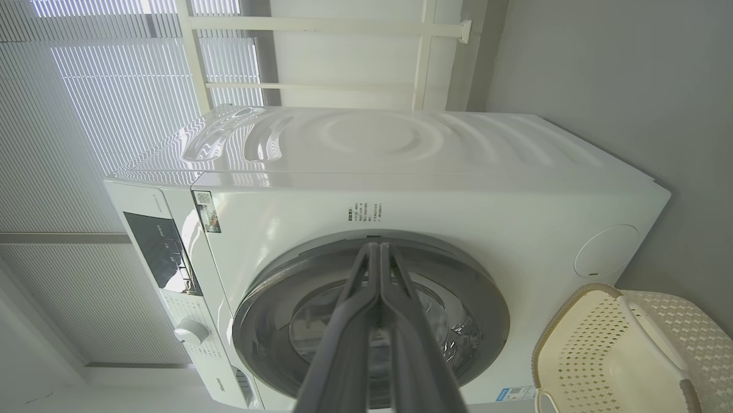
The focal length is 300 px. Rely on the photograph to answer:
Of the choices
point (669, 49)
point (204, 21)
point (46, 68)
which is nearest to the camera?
point (669, 49)

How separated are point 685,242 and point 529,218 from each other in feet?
0.789

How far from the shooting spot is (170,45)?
1349 mm

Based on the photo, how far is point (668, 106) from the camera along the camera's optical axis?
455 mm

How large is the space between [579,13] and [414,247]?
26.99 inches

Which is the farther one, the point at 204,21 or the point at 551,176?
the point at 204,21

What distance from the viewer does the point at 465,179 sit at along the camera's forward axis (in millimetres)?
439

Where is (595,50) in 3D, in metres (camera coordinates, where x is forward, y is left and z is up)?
(0.617, -0.472, 0.322)

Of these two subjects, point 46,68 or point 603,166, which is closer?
point 603,166

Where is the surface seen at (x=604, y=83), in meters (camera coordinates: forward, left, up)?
(0.592, -0.472, 0.245)

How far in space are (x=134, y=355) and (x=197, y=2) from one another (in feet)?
7.712

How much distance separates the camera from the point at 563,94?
28.15 inches

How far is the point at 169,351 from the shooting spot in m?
2.125

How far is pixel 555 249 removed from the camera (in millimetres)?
461

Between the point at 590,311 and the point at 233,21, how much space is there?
4.706ft

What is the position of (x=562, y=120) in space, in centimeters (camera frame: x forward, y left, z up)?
(71.7, -46.7, 20.6)

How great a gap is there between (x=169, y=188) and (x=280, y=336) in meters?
0.302

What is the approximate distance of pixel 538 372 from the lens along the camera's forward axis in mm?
547

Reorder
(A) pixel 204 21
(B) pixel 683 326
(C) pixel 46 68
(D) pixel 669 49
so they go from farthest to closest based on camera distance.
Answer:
(C) pixel 46 68 → (A) pixel 204 21 → (D) pixel 669 49 → (B) pixel 683 326

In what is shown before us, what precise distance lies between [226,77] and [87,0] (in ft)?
2.220

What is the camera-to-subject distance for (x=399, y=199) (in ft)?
1.333

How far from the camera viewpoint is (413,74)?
1311mm

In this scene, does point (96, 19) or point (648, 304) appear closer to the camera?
point (648, 304)
